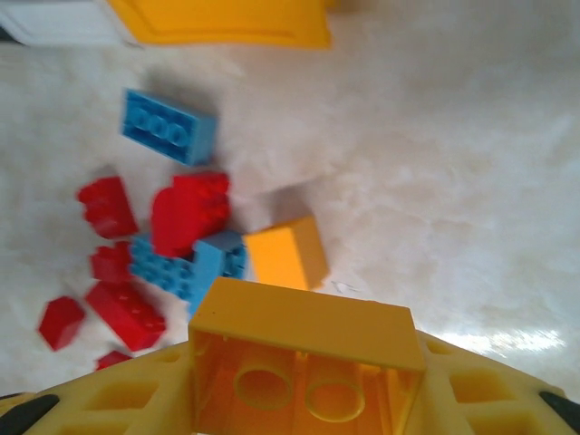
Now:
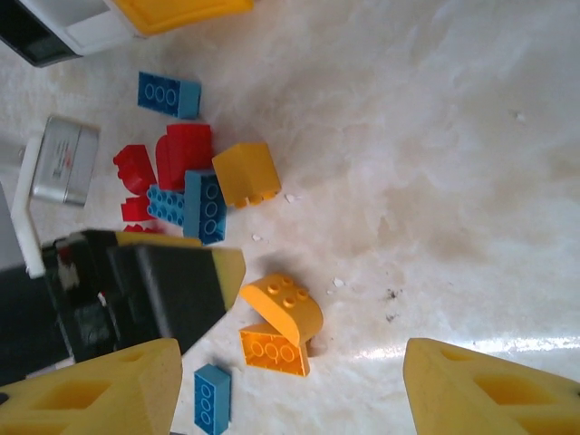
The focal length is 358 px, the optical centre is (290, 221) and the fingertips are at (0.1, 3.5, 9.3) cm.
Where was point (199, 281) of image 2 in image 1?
out of view
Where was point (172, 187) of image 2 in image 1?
[175, 253]
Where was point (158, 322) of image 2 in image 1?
out of view
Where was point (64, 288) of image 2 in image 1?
out of view
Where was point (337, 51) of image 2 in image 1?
[439, 122]
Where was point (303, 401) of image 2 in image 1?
out of view
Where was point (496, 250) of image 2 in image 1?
out of view
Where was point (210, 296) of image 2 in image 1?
out of view
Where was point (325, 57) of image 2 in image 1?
[420, 127]
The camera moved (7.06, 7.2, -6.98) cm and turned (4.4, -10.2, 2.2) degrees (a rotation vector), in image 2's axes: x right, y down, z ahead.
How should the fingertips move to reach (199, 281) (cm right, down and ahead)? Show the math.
Same point in image 1: out of view, so can't triangulate
Depth by eye ≈ 17.8 cm
Right of the camera = (x − centre x) × depth ÷ focal length = (199 − 290) × 17.8 ÷ 358 = -4.5 cm
Down from the camera = (y − centre y) × depth ÷ focal length = (281 − 221) × 17.8 ÷ 358 = 3.0 cm
Offset = (right, down, depth) − fingertips = (-4.5, 3.0, 17.8) − (0.1, 3.5, 9.3) = (-4.6, -0.5, 8.5) cm
Would closing now pinch that exact spot? no
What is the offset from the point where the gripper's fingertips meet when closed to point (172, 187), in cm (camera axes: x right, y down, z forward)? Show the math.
Same point in image 1: (175, 253)
Lens distortion: small
With the camera's turn undone = (175, 253) rotated by (-4.4, 10.2, -2.2) degrees = (243, 282)
Disparity in y = 282 − 187 = 95 px
Pixels from centre = 282 − 221 = 61 px
Depth = (focal length × move down − pixels from centre × move ahead) ÷ disparity = (358 × 7.2 − 61 × (-6.98)) ÷ 95 = (2577.6 − (-425.78)) ÷ 95 = 3003.38 ÷ 95 = 31.6 cm
Right of the camera = (x − centre x) × depth ÷ focal length = (172 − 290) × 31.6 ÷ 358 = -10.4 cm
Down from the camera = (y − centre y) × depth ÷ focal length = (187 − 221) × 31.6 ÷ 358 = -3.0 cm
Offset = (right, down, depth) − fingertips = (-10.4, -3.0, 31.6) − (0.1, 3.5, 9.3) = (-10.5, -6.5, 22.3) cm
Would closing now pinch that exact spot? no
